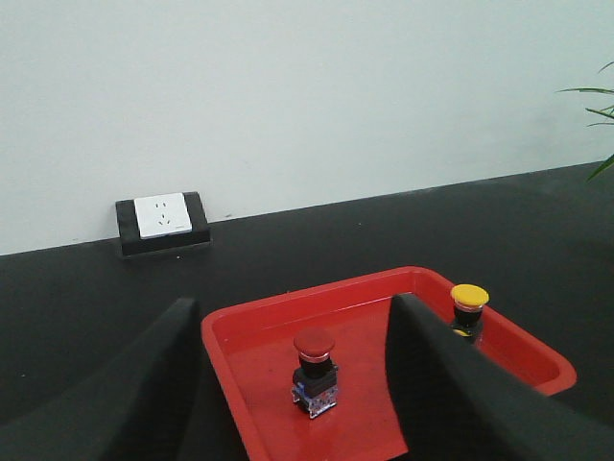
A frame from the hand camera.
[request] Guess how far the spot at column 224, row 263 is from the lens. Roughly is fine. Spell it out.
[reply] thirty inches
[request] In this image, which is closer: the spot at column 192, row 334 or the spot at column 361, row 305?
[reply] the spot at column 192, row 334
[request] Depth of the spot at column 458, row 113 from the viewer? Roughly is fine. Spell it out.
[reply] forty-two inches
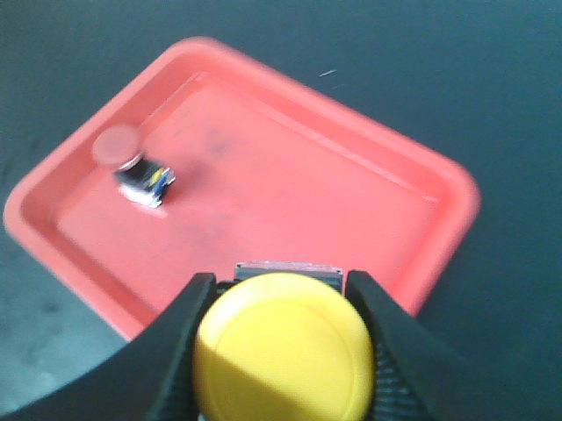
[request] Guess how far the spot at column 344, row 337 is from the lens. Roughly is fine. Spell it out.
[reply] four inches
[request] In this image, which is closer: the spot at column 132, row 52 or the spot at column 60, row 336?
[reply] the spot at column 60, row 336
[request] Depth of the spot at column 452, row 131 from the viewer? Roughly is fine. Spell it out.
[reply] sixteen inches
